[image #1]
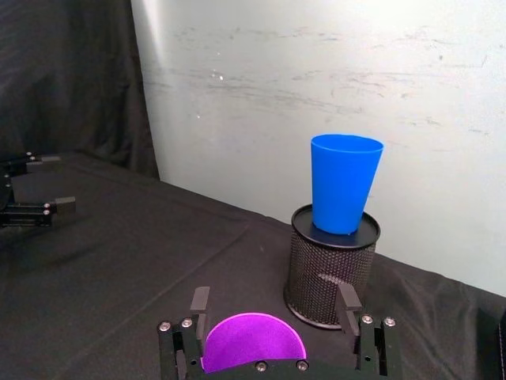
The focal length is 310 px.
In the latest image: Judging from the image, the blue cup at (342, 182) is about ten centimetres long.
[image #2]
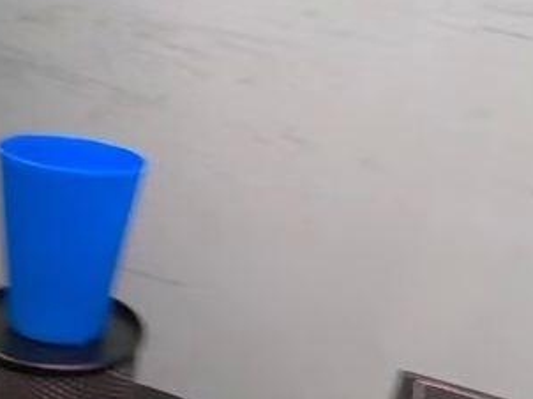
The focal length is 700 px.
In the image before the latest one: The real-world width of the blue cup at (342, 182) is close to five centimetres.
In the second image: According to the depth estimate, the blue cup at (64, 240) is twenty-eight centimetres from the camera.
